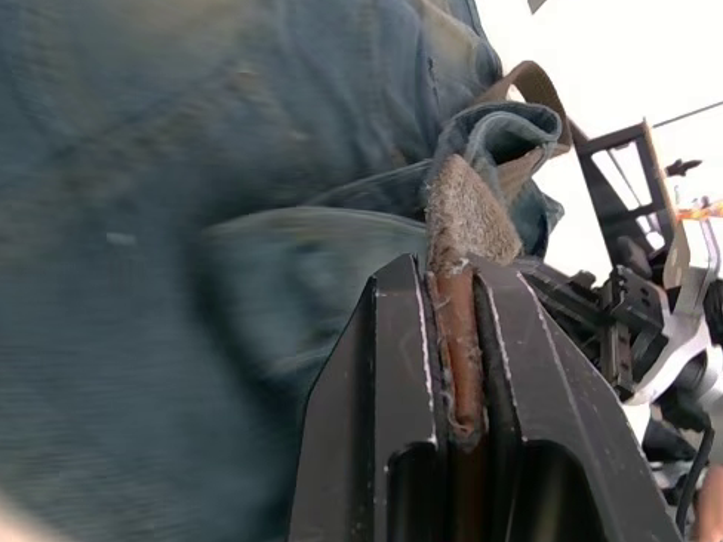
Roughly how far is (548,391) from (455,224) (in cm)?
3.7

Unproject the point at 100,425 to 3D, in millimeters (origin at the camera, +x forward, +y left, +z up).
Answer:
(145, 62, -37)

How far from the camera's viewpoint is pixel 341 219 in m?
0.215

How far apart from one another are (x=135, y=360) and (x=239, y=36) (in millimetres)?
132

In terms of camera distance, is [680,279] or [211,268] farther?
[680,279]

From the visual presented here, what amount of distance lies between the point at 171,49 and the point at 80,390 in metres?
0.114

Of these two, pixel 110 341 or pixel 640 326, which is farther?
pixel 640 326

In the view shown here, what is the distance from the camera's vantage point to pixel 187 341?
0.170 metres

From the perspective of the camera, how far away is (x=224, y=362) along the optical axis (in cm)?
17.6

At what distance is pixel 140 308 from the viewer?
6.30 inches

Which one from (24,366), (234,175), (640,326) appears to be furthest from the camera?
(640,326)

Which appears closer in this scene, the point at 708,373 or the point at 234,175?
the point at 234,175

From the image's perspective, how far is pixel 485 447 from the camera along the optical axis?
2.49 inches

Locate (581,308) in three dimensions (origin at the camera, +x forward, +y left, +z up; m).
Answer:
(0.287, -0.109, -0.019)

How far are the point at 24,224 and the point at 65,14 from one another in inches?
2.61

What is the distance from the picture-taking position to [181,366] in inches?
6.53

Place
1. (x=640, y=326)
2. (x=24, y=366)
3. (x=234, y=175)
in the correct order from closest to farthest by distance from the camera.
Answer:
(x=24, y=366) → (x=234, y=175) → (x=640, y=326)

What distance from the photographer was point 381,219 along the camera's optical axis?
22.6 cm

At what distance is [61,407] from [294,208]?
0.324 ft

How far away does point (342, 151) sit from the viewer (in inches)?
10.13

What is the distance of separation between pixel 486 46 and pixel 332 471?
0.468 m

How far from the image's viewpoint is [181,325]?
169 millimetres

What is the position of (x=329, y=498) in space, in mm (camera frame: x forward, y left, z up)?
(57, 3, -22)
